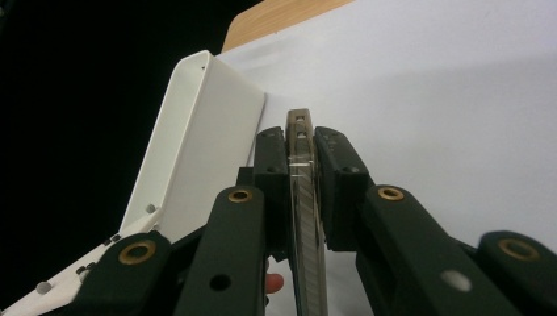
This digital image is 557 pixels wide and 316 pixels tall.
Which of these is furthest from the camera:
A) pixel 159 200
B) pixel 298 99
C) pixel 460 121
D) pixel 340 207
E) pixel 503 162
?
pixel 159 200

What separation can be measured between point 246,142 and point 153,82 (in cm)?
58.4

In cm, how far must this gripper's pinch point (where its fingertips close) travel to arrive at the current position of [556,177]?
15.2

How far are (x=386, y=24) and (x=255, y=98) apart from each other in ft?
0.546

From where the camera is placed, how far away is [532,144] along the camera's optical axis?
16.8cm

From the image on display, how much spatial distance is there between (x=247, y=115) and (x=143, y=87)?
0.584 metres

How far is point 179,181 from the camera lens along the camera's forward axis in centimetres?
29.6

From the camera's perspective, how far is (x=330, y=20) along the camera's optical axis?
0.333 meters

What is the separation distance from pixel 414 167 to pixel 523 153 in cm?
6.4

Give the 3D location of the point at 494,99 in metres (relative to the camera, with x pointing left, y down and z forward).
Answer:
(-0.145, -0.039, 0.189)

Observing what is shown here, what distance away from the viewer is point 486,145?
0.185 m

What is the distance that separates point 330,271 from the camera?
23.9 centimetres

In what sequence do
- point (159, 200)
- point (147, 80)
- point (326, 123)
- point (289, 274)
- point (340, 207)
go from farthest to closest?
point (147, 80) → point (159, 200) → point (326, 123) → point (289, 274) → point (340, 207)

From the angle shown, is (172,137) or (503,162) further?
(172,137)

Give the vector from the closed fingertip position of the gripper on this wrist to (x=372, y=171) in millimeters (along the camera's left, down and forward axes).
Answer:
(-70, 5, 126)

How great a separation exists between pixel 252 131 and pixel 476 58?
0.237 metres

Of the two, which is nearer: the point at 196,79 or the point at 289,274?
the point at 289,274

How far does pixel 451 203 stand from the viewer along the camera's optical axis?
190 millimetres

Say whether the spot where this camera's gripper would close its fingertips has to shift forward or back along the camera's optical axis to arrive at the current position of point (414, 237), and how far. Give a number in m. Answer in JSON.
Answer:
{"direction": "back", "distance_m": 0.054}

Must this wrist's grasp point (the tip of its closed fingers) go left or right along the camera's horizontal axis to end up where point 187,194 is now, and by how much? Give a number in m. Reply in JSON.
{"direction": "left", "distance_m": 0.106}

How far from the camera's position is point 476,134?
0.627 feet

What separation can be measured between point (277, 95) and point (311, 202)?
0.292 m

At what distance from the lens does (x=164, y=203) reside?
0.288 meters

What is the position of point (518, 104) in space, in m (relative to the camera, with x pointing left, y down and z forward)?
(-0.152, -0.033, 0.179)

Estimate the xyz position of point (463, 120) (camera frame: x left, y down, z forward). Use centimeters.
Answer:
(-13.0, -2.6, 19.9)

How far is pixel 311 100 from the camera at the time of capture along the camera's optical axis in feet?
1.038

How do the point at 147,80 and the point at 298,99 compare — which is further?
the point at 147,80
